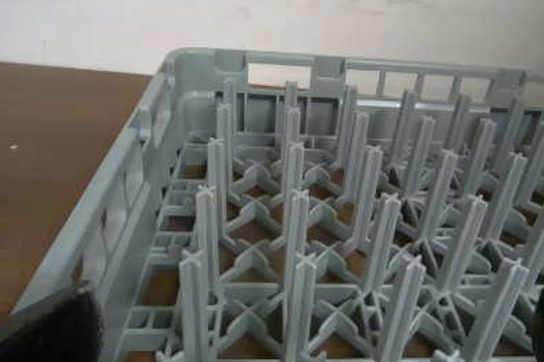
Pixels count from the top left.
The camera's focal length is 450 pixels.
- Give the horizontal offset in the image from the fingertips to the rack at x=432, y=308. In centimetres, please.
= 7.6 to the right
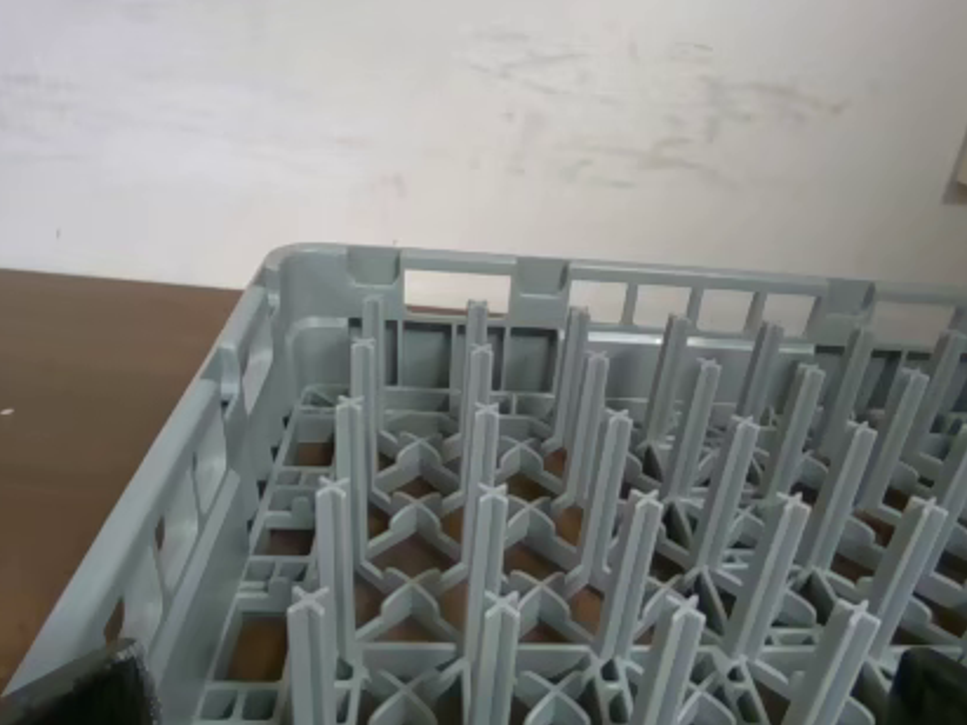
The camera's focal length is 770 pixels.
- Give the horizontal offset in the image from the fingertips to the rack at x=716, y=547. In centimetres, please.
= 9.0 to the right
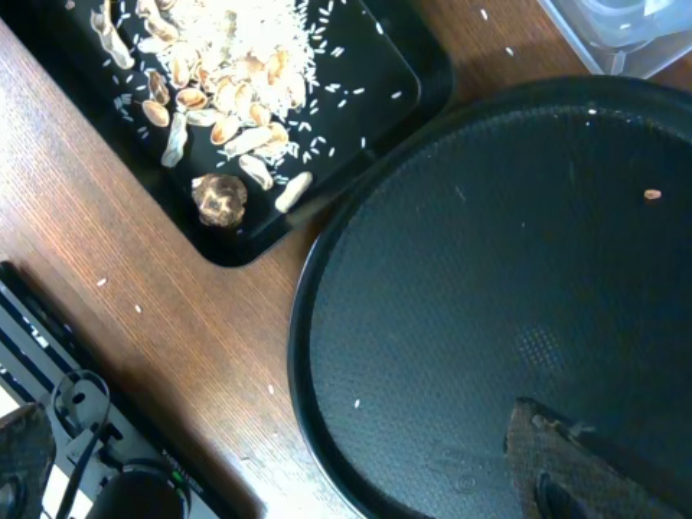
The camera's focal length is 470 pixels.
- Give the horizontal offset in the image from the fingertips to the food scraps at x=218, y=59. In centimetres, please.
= 4.2 to the left
